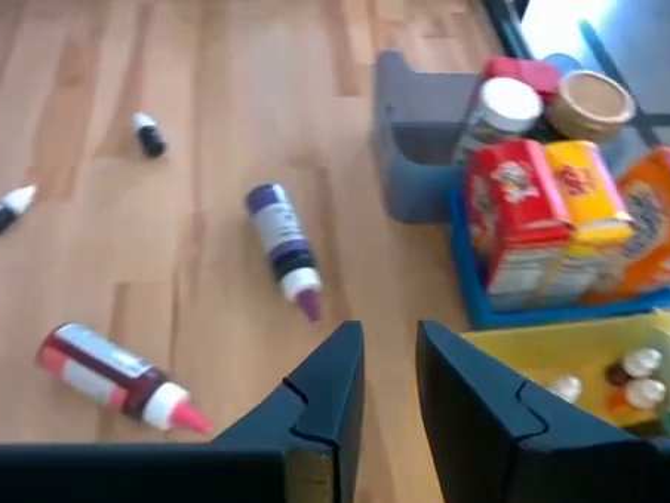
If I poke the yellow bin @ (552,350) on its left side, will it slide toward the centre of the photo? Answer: no
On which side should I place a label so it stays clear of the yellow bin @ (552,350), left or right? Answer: left
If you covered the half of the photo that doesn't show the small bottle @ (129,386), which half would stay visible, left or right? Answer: left
